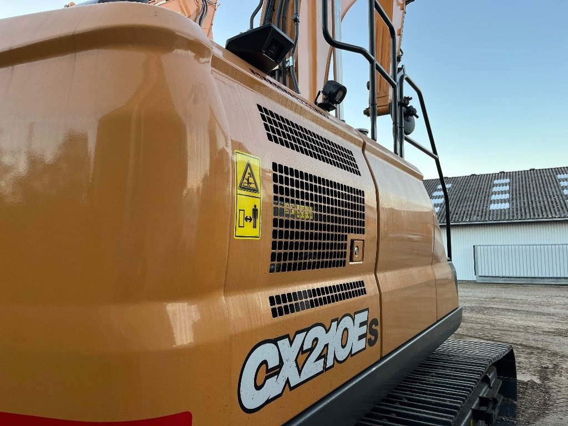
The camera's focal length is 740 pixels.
Distance of the black ventilation grille near (312, 220) from the lens? No need to be exact.
Answer: 2.6 meters.
Could you estimate how far the black handrail near (425, 150) is from the camera? No need to be exact.
Answer: 4.8 meters.
What's the camera's distance to the yellow warning sticker near (247, 196)? No need to be exact.
Answer: 2.3 meters.
what's the real distance the black handrail near (425, 150) to the yellow warning sticker near (247, 196)
No need to be exact.
Answer: 2.8 meters.
What's the extra depth of the spot at (319, 47) beyond the spot at (5, 279)? No need to be exact.
Answer: 2.9 meters.
Estimate the camera's range to the white lettering on excavator near (286, 354). No need to be exact.
Answer: 2.4 meters.
Let me know the depth of the spot at (89, 140). No need to be exact.
Answer: 2.1 meters.
Calculate the distance from the white lettering on excavator near (286, 354) to the black ventilation grille near (312, 220). No need to be exact.
Answer: 0.5 meters.
